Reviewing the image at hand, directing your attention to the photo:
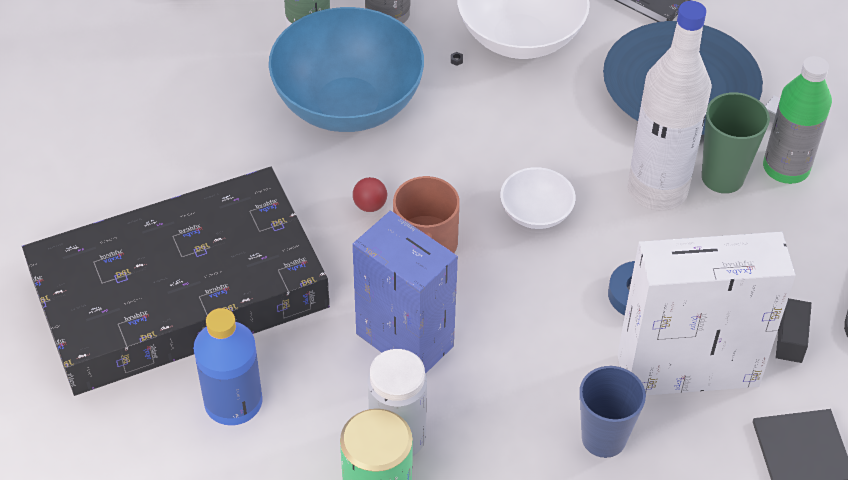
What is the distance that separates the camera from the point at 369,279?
5.584 ft

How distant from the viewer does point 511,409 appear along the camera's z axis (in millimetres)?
1750

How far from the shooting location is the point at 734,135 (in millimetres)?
1943

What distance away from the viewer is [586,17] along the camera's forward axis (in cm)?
205.3

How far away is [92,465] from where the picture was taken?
5.579ft

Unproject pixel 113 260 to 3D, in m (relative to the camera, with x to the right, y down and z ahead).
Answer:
(-0.357, 0.024, 1.801)

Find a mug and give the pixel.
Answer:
(430, 208)

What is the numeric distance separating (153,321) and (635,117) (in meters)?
0.671

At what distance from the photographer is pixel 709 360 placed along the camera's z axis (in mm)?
1718

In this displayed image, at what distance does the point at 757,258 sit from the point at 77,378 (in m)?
0.749

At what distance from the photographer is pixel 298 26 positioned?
202.8cm

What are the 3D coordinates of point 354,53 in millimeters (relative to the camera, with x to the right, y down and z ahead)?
(-92, -246, 2067)

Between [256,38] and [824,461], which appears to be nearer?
[824,461]

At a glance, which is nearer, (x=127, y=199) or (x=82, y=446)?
(x=82, y=446)

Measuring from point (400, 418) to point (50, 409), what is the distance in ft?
1.355

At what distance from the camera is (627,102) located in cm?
202.3

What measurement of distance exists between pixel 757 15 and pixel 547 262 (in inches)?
20.82

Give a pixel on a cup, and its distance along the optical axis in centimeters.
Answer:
(732, 140), 185.7 centimeters

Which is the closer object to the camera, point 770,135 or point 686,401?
point 686,401
